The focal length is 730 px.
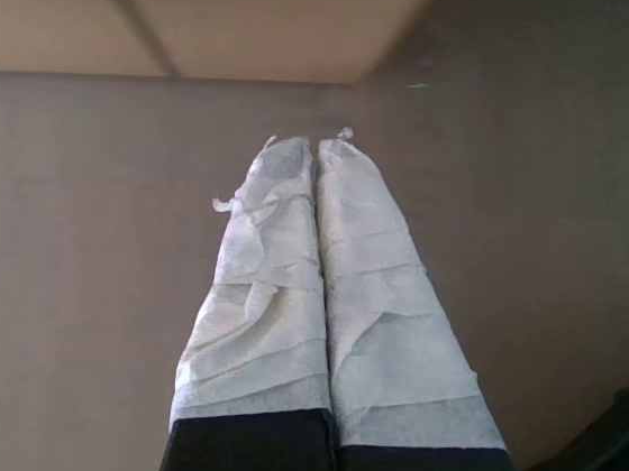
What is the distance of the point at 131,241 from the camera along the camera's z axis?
1.996 ft

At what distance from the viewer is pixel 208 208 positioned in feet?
2.016

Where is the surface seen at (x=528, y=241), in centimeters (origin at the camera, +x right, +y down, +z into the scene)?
(17.7, 0.4, 63.3)

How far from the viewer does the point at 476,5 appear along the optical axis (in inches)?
24.70

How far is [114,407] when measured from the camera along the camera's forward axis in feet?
1.999

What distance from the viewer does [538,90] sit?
2.074ft

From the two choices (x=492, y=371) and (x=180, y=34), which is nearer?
(x=180, y=34)

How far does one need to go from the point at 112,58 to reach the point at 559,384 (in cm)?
45.1

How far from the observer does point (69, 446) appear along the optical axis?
1.991ft

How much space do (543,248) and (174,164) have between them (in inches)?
12.54

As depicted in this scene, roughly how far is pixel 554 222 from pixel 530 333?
0.095 m

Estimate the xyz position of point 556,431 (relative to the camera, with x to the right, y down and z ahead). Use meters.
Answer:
(0.199, 0.163, 0.638)

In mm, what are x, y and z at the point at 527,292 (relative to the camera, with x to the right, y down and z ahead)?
(176, 47, 634)

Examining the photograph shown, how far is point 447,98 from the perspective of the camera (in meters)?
0.627

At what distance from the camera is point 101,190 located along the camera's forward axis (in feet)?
1.988

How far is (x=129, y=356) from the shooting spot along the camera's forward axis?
0.609 meters

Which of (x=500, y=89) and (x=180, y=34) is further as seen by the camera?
(x=500, y=89)

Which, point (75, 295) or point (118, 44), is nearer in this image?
point (118, 44)

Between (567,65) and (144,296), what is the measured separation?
40.9 centimetres

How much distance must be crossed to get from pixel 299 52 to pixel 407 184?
18.0cm

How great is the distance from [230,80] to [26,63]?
0.552 ft
